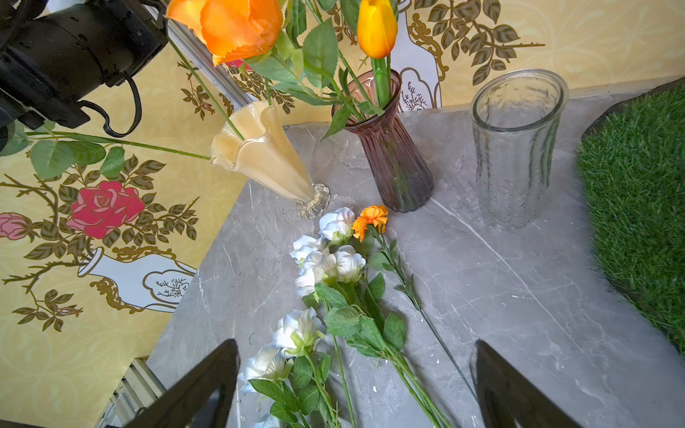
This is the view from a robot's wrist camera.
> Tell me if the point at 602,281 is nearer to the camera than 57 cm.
Yep
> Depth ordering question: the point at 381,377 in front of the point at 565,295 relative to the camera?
Nope
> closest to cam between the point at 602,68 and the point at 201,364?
The nearer one is the point at 201,364.
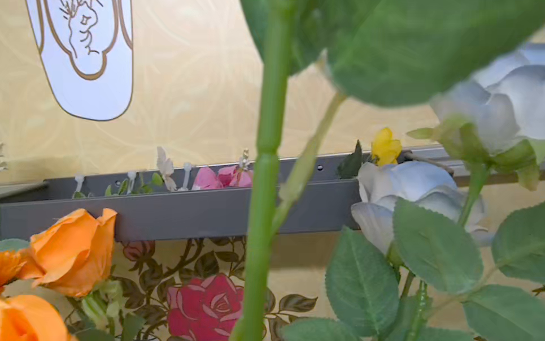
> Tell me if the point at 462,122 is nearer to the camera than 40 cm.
Yep
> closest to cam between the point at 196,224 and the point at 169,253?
The nearer one is the point at 196,224.
